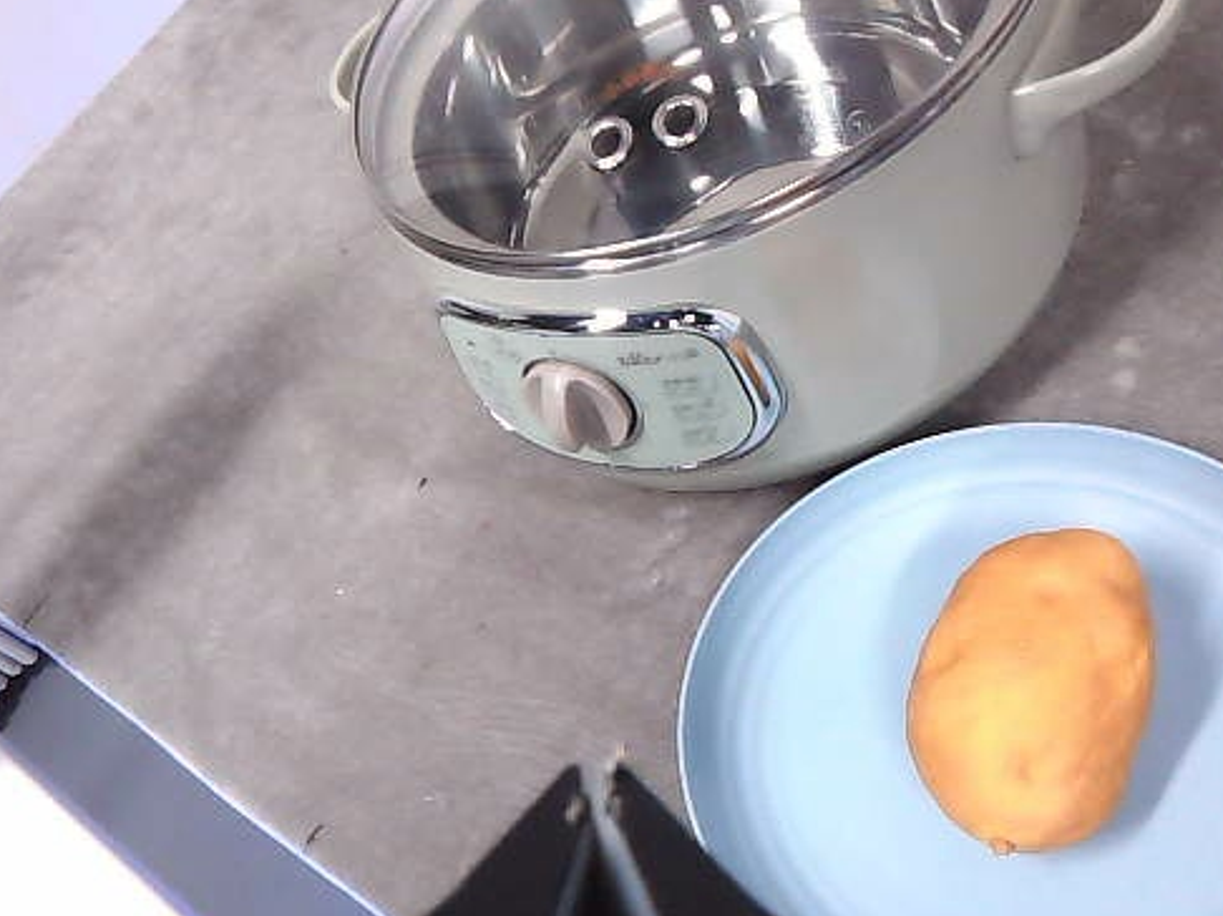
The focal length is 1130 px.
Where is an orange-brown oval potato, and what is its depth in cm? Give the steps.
Pixel: (1033, 685)
Edges: (988, 841), (1080, 529)
Apparent size = √((1080 - 988)² + (841 - 529)²) = 325 px
True size ≈ 9.1 cm
Distance = focal length · true size / apparent size = 1130 · 9.1 / 325 = 31.6 cm
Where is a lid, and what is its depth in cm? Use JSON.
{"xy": [580, 124], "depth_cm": 47.0}
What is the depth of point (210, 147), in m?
0.709
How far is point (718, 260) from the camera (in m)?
0.320
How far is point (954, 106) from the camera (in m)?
0.311
